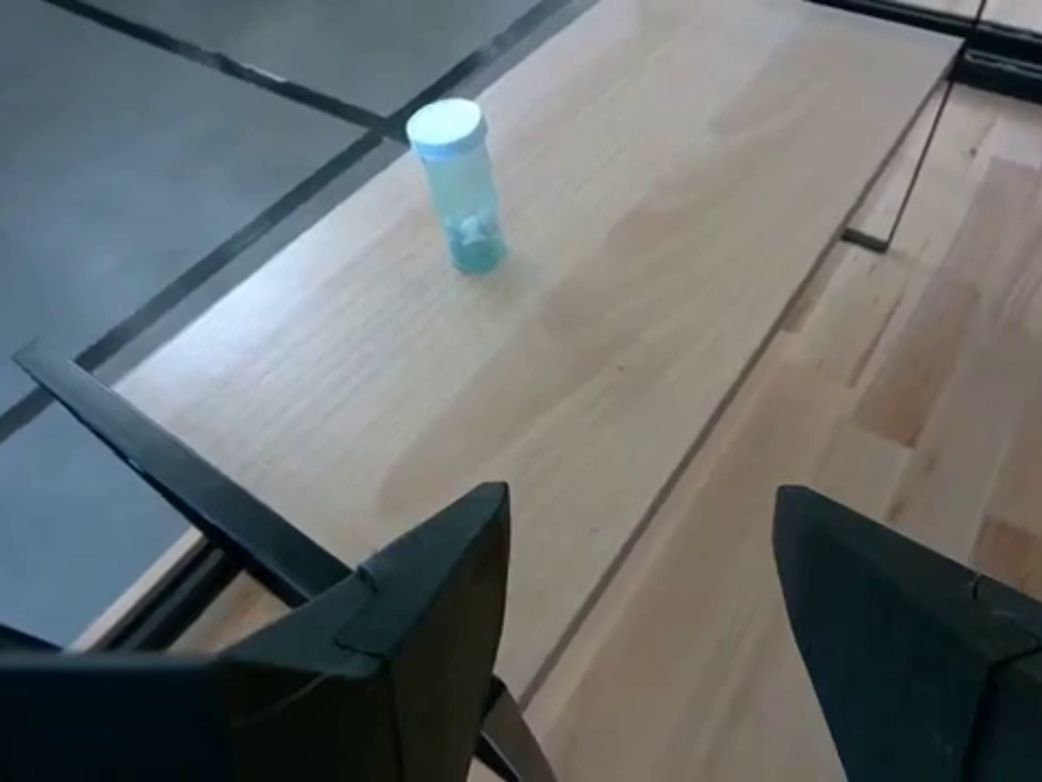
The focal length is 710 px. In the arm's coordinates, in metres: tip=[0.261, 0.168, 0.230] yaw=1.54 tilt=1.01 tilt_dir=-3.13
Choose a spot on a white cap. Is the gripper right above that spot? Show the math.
White cap: at (448, 120)
Going straight down, the gripper lands at: (652, 695)
Offset right in the image ≈ -0.061 m
Offset up in the image ≈ 0.171 m
Image right, in the arm's axes = (cos(yaw), sin(yaw)) = (cos(1.54), sin(1.54)) = (0.031, 1.000)
Image up, in the arm's axes = (-sin(yaw), cos(yaw)) = (-1.000, 0.031)
Move = offset right × image right + offset up × image up = -0.061 × (0.031, 1.000) + 0.171 × (-1.000, 0.031) = (-0.173, -0.056) m
Target = tip + move = (0.261, 0.168) + (-0.173, -0.056) = (0.088, 0.112) m
Length of the move = √((-0.173)² + (-0.056)²) = 0.182 m
Lined up (within 0.02 m)? 0.182 ≥ 0.02, so no
